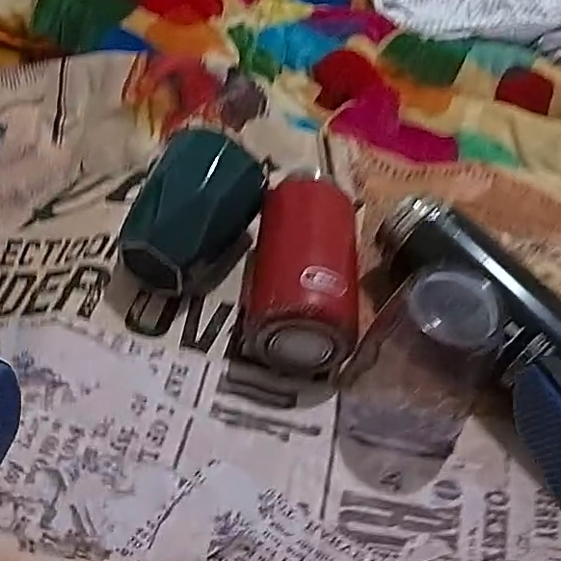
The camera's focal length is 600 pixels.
(1) If a zoomed-in crop is centered on the dark green cup and I want it on the black tumbler located at [460, 249] instead, which way do I slide the crop, left or right?
Solution: Right
(2) In a horizontally mirrored copy of this shot, the red tumbler located at [303, 282] sits on which side of the black tumbler located at [460, 249], left or right?
Solution: Right
(3) Suppose the frame were flipped horizontally; would the dark green cup then be leftward of the red tumbler located at [303, 282]?
Solution: No
